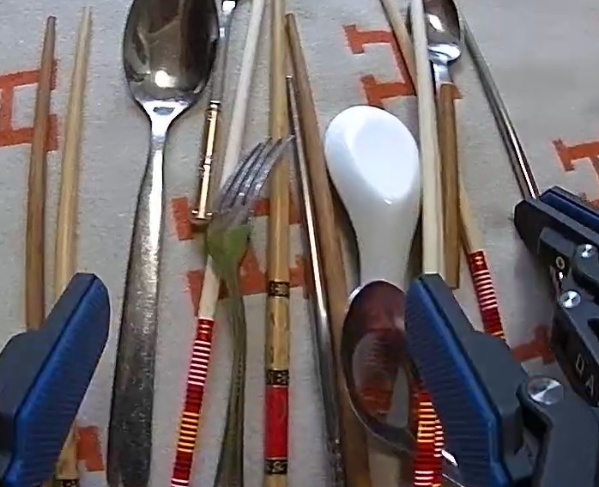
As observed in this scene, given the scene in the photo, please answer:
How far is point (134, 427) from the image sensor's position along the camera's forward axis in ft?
0.542

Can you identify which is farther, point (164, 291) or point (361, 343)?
point (164, 291)

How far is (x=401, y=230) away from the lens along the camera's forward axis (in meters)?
0.186

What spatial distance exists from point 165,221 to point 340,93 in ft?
0.298

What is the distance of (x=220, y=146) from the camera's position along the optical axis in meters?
0.199

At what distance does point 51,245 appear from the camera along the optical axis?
0.179 metres

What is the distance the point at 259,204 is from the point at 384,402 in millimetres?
85

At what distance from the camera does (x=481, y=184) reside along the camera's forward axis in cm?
21.4

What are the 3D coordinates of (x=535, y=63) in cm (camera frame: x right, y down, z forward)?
(12.4, -8.7, 24.1)

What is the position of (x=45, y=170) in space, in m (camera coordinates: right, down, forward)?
(-0.097, -0.026, 0.185)

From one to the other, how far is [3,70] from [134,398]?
0.485ft

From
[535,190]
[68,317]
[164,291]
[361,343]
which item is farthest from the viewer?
[535,190]

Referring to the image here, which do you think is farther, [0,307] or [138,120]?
[138,120]

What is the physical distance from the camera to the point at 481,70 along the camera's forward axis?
23.1cm

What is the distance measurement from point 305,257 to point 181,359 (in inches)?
2.26

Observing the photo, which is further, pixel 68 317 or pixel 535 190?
pixel 535 190

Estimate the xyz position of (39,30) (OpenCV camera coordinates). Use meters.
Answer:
(-0.116, -0.093, 0.201)

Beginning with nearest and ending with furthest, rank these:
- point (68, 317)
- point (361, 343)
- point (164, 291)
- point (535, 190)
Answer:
point (68, 317)
point (361, 343)
point (164, 291)
point (535, 190)

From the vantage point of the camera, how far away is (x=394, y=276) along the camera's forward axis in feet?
0.606

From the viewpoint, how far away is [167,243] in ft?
0.612

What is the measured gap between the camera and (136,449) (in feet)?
0.536

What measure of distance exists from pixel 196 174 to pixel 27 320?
0.083 m

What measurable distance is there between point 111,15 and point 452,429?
21.2cm
